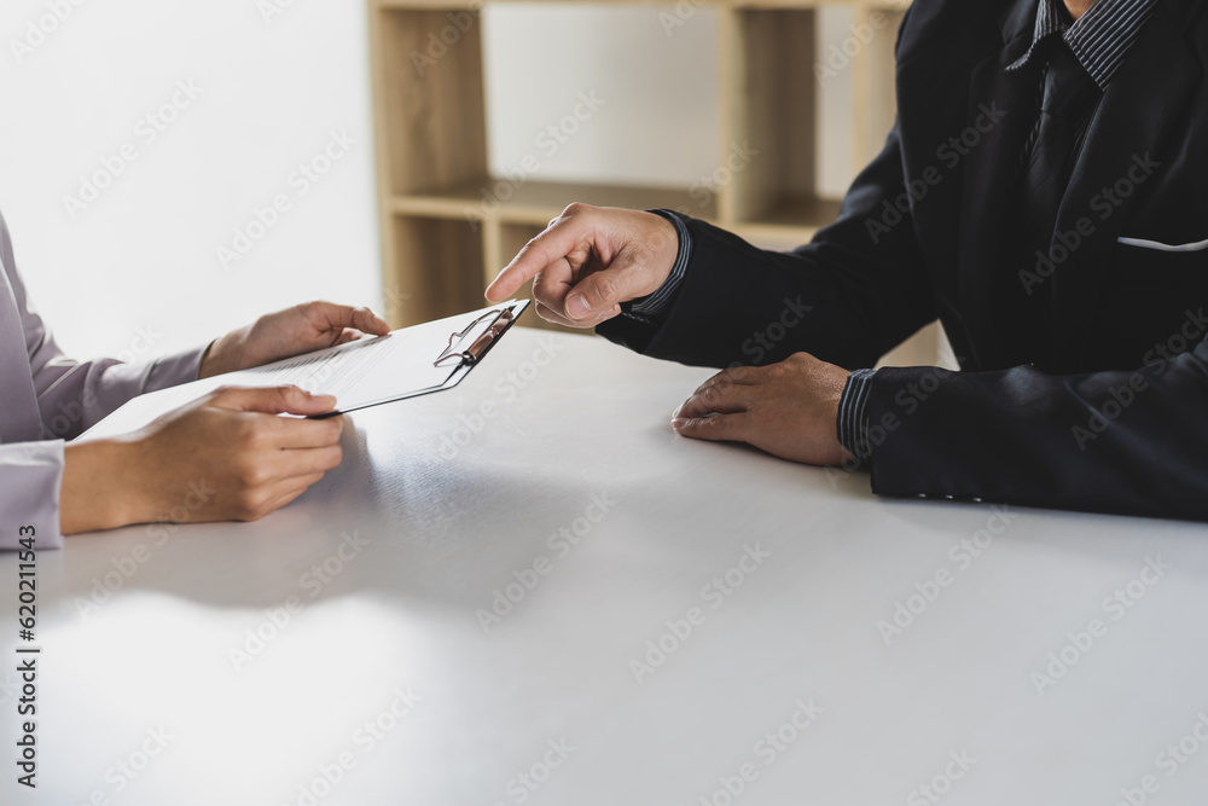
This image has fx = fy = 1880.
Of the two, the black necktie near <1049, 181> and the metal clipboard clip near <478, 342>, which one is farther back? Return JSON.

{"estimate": "black necktie"}

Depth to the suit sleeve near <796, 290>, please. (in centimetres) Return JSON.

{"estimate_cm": 142.6}

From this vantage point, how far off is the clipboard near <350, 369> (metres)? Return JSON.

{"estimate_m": 1.231}

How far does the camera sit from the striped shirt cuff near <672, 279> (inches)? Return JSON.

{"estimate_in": 53.5}

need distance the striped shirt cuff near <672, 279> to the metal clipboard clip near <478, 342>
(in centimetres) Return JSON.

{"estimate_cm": 24.1}

